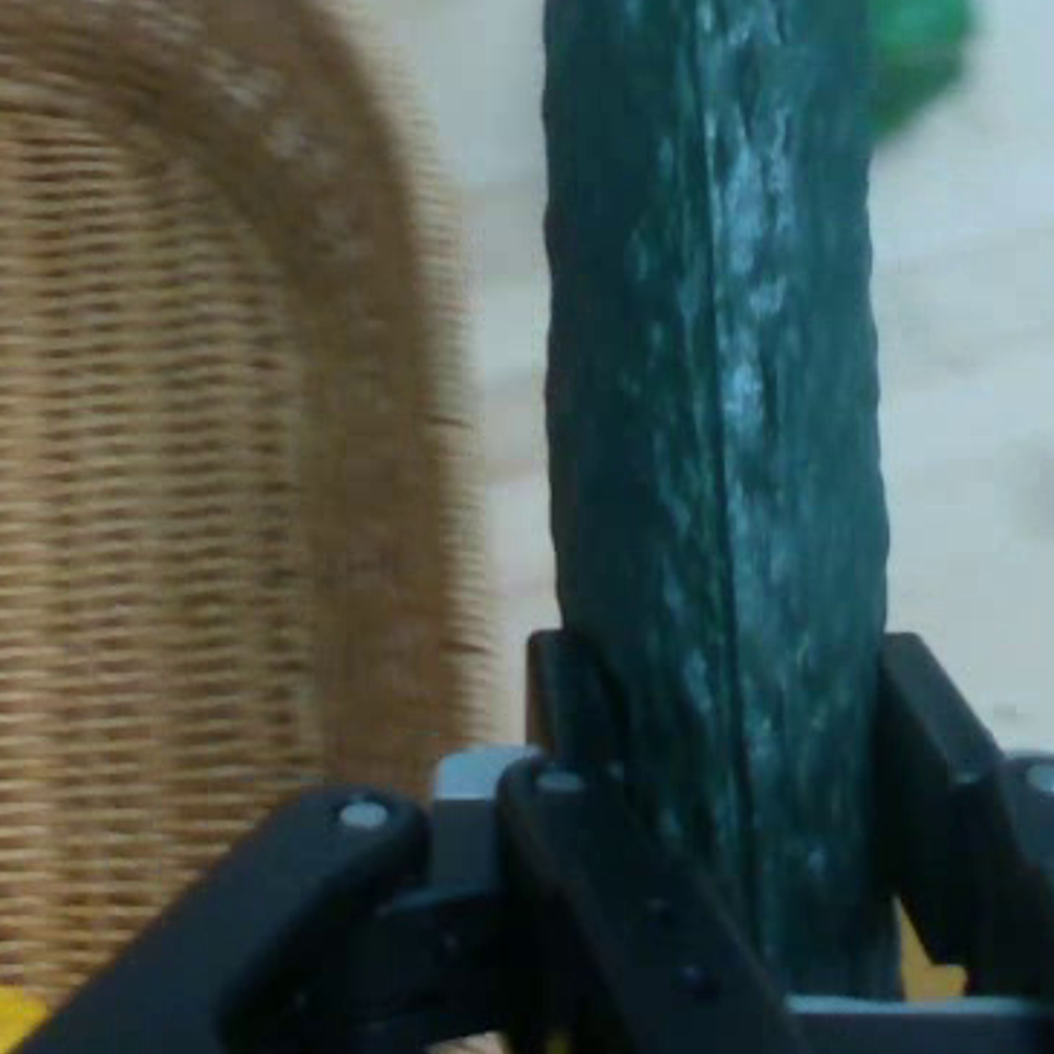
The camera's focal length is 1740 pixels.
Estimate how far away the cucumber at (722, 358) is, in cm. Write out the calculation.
Physical size ≈ 3.1 cm
Edges: (551, 363), (877, 354)
Apparent size = sqrt((877 - 551)^2 + (363 - 354)^2) = 326 px
Distance from the camera = focal length * physical size / apparent size = 1740 * 3.1 / 326 = 16.5 cm
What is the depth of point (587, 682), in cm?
16.0
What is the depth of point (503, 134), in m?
0.42
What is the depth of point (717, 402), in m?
0.16
